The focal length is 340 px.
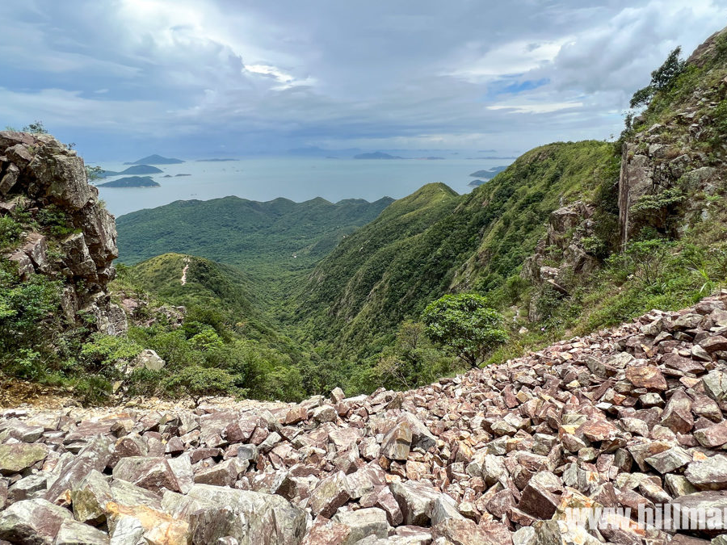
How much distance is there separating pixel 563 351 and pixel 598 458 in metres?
4.62

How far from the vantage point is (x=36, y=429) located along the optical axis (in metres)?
5.62

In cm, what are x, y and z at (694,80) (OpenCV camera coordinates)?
(1680, -972, 1595)

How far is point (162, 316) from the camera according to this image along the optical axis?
2855 centimetres

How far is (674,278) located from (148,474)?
12.1 metres

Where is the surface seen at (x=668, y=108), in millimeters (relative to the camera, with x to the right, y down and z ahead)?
(15071, -8061, 15601)

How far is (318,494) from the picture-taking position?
3.79 metres

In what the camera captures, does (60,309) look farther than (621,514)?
Yes

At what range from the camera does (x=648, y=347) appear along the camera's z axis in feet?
18.4

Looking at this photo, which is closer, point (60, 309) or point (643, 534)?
point (643, 534)

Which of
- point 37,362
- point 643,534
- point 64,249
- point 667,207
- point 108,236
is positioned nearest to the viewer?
point 643,534

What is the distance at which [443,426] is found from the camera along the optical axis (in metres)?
5.83

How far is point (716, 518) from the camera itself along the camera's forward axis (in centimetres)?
247

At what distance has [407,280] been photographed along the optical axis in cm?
7508

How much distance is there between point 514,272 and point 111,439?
30544 mm

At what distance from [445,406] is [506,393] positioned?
126cm

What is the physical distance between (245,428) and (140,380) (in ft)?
23.1

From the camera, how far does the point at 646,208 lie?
1256 centimetres

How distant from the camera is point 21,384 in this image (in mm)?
8899

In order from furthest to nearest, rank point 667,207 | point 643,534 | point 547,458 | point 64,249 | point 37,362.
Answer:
point 64,249, point 667,207, point 37,362, point 547,458, point 643,534

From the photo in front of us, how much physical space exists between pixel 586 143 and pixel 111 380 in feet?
280

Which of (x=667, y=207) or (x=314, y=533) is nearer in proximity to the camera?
(x=314, y=533)

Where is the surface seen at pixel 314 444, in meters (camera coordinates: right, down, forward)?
(-0.78, 2.87, 5.71)
